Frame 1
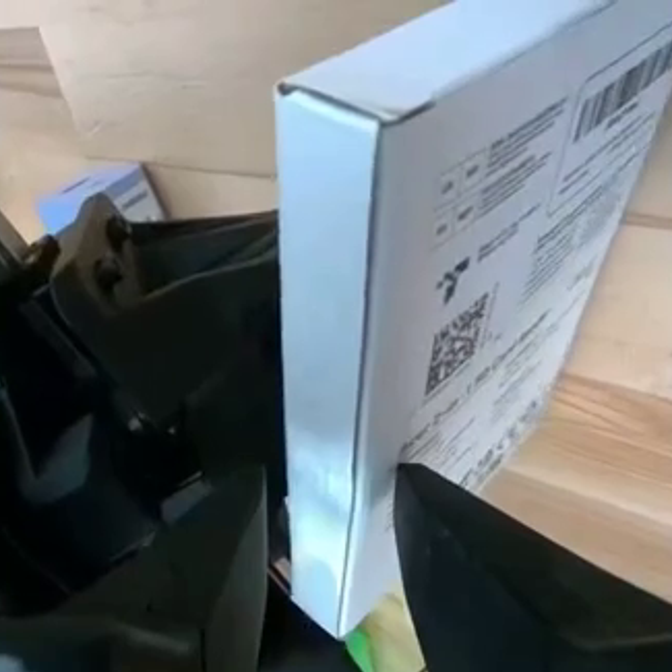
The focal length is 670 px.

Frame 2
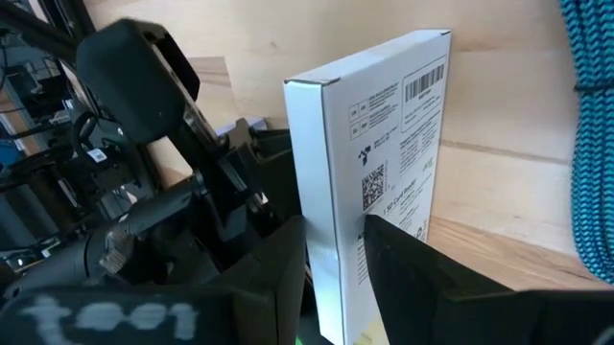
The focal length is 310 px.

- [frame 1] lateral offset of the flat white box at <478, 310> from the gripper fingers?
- Right by 0.8 inches.
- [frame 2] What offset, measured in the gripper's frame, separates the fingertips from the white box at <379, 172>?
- Right by 0.6 inches, up by 0.7 inches and forward by 0.2 inches.
